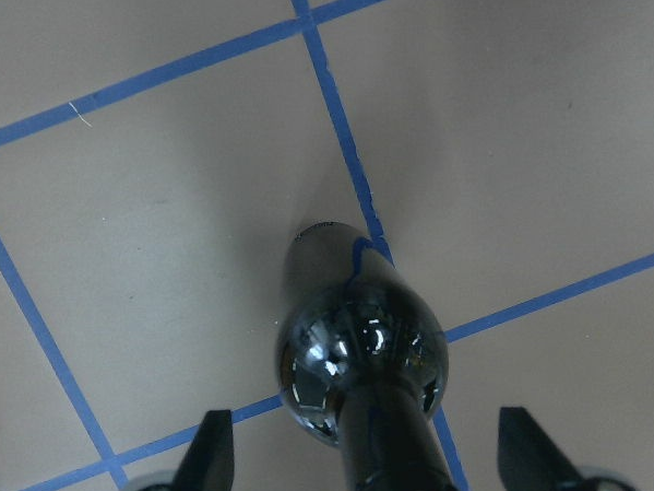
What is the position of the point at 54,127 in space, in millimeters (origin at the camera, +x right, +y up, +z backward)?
(-173, 75, -319)

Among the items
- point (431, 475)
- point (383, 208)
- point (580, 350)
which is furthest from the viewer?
point (580, 350)

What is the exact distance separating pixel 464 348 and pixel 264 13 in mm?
270

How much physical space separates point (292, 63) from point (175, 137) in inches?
3.49

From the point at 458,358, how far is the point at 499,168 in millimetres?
142

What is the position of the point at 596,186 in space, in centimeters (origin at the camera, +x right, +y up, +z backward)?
(19.1, 4.2, -36.0)

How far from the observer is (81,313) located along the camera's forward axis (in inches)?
13.69

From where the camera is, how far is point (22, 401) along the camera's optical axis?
1.176ft

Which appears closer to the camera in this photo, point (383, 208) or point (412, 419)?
point (412, 419)

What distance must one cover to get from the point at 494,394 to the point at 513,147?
0.187 meters

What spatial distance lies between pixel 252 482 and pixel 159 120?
10.83 inches

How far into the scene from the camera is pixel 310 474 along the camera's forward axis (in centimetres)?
39.2

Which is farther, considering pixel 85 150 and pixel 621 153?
pixel 621 153

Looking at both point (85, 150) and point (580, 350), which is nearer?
point (85, 150)

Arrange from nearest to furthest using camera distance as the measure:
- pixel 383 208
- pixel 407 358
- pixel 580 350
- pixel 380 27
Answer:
pixel 407 358 < pixel 380 27 < pixel 383 208 < pixel 580 350

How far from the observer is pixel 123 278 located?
345 millimetres

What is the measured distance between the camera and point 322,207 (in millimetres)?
346

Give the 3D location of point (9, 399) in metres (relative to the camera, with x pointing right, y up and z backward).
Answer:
(-0.226, -0.109, -0.357)

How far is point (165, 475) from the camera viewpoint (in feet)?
1.245

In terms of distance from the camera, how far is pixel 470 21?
0.327 m

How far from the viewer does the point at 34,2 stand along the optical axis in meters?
0.302

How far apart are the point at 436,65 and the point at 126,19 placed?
196 mm

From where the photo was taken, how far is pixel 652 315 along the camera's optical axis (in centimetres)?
38.8
